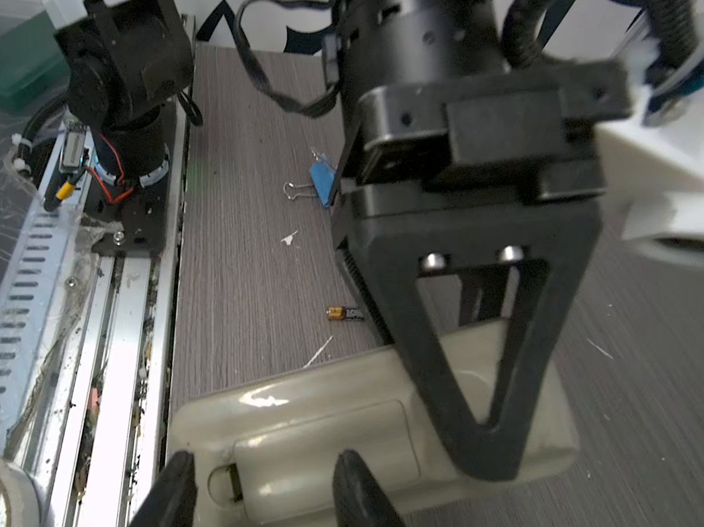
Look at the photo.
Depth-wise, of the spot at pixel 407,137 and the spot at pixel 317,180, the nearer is the spot at pixel 407,137.
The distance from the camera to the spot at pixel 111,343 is 10 inches.
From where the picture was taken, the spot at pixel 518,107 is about 4 inches away.
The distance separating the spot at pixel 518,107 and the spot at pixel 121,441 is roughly 11 inches.
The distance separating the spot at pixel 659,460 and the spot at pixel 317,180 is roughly 14 inches.
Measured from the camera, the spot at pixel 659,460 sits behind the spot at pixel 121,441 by 5 inches.
